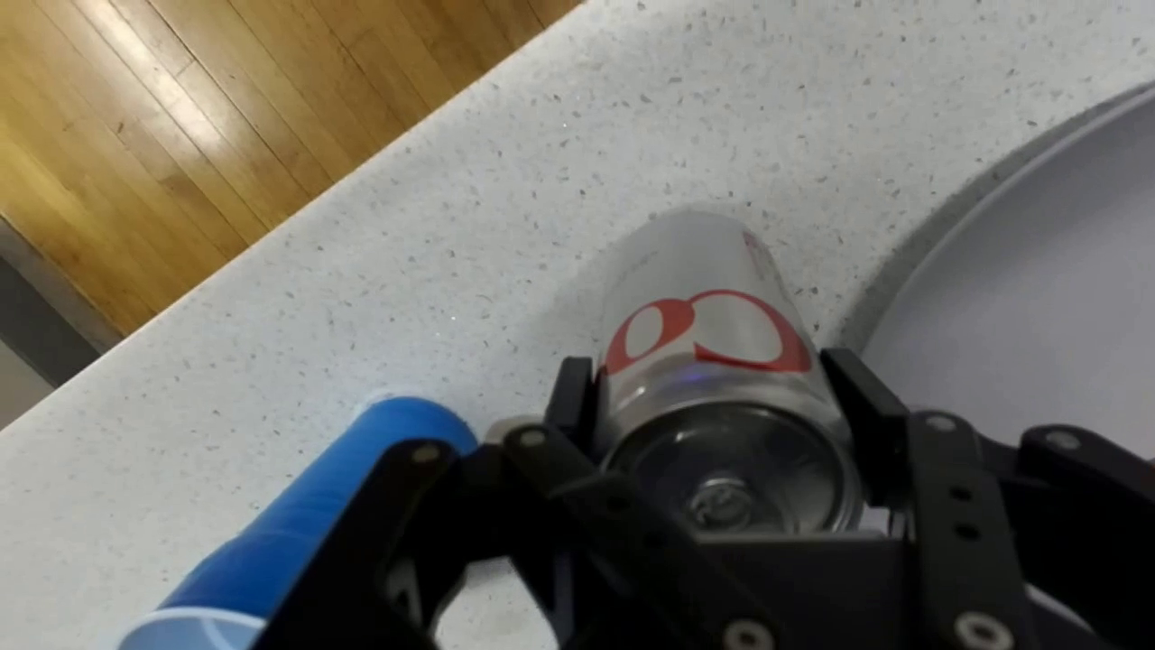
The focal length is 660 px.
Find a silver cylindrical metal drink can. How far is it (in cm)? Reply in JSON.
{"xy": [724, 430], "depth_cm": 13.1}
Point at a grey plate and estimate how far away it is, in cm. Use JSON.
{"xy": [1008, 344], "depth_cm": 22.6}
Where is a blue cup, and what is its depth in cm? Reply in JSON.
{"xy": [210, 617], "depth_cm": 16.7}
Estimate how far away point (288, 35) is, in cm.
107.2
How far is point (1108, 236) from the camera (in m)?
0.205
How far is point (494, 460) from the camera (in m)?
0.125
